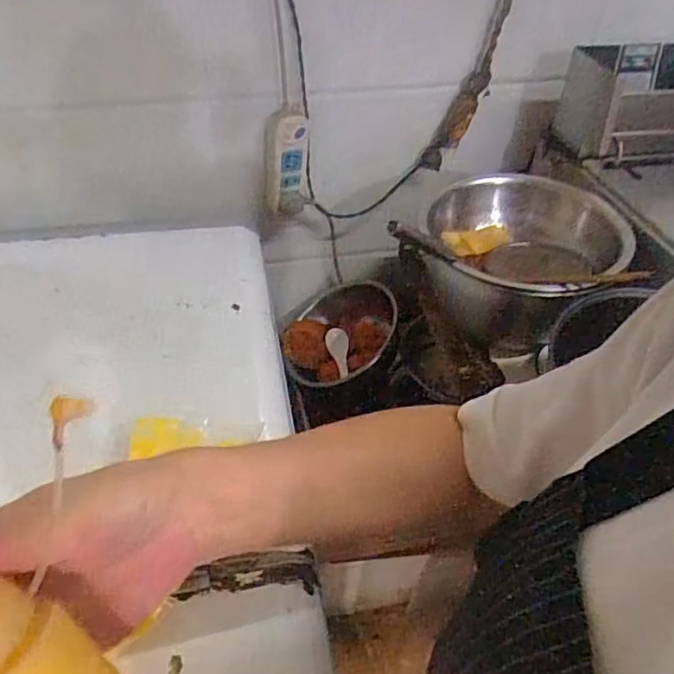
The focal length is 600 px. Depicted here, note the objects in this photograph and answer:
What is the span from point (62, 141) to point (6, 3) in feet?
0.644

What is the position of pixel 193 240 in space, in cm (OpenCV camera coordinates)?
(-20.8, -14.0, 86.9)

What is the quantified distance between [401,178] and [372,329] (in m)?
0.281

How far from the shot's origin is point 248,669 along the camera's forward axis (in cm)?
46.9

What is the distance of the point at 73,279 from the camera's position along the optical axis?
816 mm

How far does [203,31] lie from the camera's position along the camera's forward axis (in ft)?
2.969

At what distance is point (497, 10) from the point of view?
2.593 ft

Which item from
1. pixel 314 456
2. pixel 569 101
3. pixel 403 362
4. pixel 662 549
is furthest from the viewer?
pixel 403 362

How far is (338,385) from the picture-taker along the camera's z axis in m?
0.972

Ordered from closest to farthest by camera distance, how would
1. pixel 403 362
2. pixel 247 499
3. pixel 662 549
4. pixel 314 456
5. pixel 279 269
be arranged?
pixel 662 549, pixel 247 499, pixel 314 456, pixel 403 362, pixel 279 269

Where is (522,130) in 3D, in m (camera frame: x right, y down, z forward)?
(0.293, -0.326, 0.948)

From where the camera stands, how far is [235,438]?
2.028 feet

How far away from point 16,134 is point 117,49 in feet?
0.694

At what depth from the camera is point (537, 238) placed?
2.734 feet

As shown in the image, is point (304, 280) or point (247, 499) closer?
point (247, 499)

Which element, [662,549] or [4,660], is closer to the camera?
[4,660]

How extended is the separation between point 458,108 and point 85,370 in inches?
25.17

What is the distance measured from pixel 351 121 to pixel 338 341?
15.22 inches

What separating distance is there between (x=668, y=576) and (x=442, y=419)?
185 mm

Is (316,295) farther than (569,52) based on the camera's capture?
Yes

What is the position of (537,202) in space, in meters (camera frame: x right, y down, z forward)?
(0.281, -0.188, 0.840)

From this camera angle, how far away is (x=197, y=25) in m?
0.896

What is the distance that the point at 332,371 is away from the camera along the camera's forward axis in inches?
42.67
